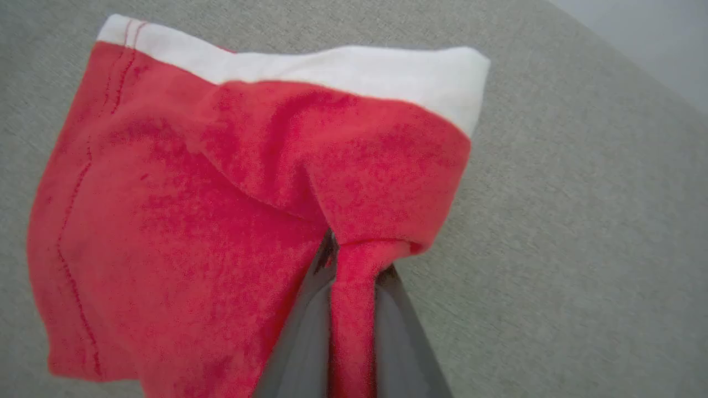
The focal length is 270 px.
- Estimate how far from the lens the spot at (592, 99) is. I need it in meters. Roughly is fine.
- about 0.19 m
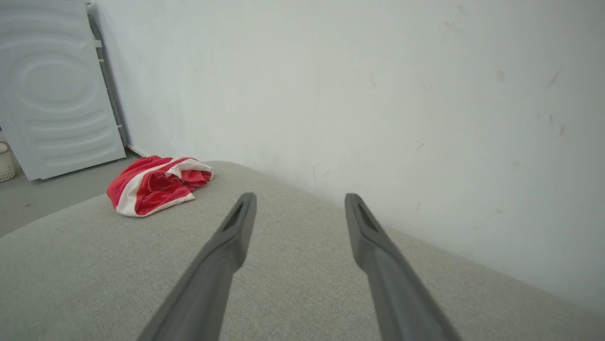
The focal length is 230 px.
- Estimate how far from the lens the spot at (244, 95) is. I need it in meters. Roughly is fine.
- about 0.69 m
